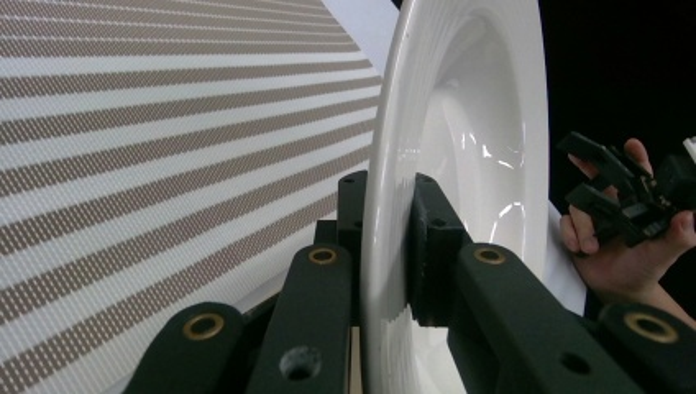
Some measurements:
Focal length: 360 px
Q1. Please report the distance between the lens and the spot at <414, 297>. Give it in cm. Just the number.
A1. 8.4

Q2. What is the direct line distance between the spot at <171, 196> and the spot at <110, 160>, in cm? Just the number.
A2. 3.1

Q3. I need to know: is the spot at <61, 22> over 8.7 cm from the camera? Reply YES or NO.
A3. YES.

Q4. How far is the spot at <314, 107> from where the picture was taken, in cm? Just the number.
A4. 28.7

